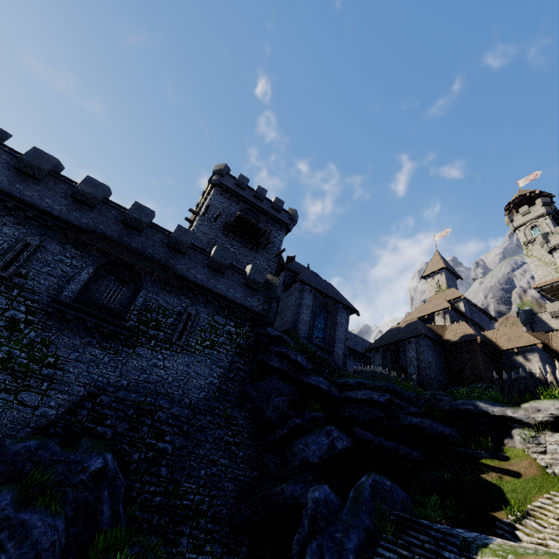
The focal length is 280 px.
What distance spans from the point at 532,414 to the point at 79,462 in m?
21.5

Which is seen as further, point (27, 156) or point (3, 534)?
point (27, 156)

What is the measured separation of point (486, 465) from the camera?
1444 cm

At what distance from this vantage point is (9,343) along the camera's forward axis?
13.2m

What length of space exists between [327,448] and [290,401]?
149 inches

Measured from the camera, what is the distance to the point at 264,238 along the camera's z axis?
32344 mm

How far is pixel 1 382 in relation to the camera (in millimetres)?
12523

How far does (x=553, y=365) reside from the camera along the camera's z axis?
919 inches

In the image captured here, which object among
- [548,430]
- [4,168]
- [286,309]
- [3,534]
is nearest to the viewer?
[3,534]

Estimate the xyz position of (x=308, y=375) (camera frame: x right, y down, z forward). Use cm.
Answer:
(201, 658, 1923)

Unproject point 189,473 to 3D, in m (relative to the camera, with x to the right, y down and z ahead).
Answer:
(-4.56, 9.90, 14.24)

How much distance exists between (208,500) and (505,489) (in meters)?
14.1

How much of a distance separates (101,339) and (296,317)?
13365 millimetres

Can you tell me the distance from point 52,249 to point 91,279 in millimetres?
2505

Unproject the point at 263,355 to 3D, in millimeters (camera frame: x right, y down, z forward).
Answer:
(-1115, 5212, 19281)

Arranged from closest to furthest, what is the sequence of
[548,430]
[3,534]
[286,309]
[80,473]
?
[3,534], [80,473], [548,430], [286,309]

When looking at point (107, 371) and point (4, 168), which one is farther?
point (4, 168)

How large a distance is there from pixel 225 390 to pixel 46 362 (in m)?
9.29

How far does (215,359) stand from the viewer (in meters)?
18.0

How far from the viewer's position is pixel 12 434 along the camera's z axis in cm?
1205

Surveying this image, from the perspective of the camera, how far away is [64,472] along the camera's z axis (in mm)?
10594

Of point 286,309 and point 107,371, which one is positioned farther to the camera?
point 286,309

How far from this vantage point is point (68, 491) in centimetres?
1038
